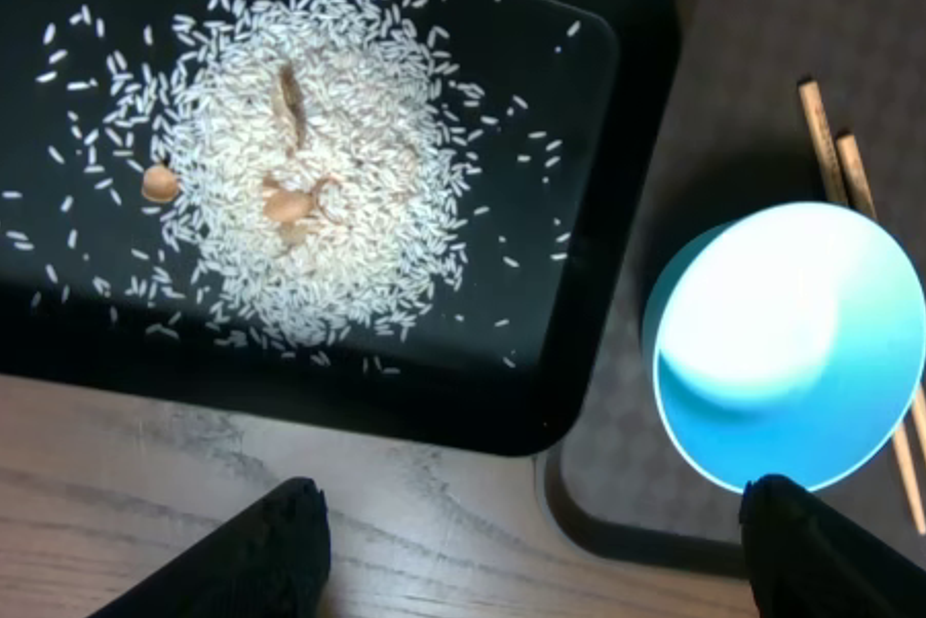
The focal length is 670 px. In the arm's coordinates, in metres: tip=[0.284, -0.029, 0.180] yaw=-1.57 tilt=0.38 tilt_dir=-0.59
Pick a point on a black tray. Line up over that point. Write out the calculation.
Black tray: at (473, 405)
Going straight down, the gripper lands at: (429, 291)
Offset right in the image ≈ 0.018 m
Offset up in the image ≈ -0.050 m
Image right, in the arm's axes = (cos(yaw), sin(yaw)) = (cos(-1.57), sin(-1.57)) = (0.001, -1.000)
Image up, in the arm's axes = (-sin(yaw), cos(yaw)) = (1.000, 0.001)
Move = offset right × image right + offset up × image up = 0.018 × (0.001, -1.000) + (-0.050) × (1.000, 0.001) = (-0.050, -0.018) m
Goal = tip + move = (0.284, -0.029) + (-0.050, -0.018) = (0.234, -0.047) m
Length of the move = √((-0.050)² + (-0.018)²) = 0.053 m
Lined up already (within 0.02 m)? 0.053 ≥ 0.02, so no
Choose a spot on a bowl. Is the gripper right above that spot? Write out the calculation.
Bowl: at (787, 302)
Going straight down, the gripper lands at: (429, 291)
Offset right in the image ≈ 0.162 m
Offset up in the image ≈ -0.008 m
Image right, in the arm's axes = (cos(yaw), sin(yaw)) = (cos(-1.57), sin(-1.57)) = (0.001, -1.000)
Image up, in the arm's axes = (-sin(yaw), cos(yaw)) = (1.000, 0.001)
Move = offset right × image right + offset up × image up = 0.162 × (0.001, -1.000) + (-0.008) × (1.000, 0.001) = (-0.008, -0.162) m
Goal = tip + move = (0.284, -0.029) + (-0.008, -0.162) = (0.276, -0.191) m
Length of the move = √((-0.008)² + (-0.162)²) = 0.162 m
Lined up (within 0.02 m)? 0.162 ≥ 0.02, so no
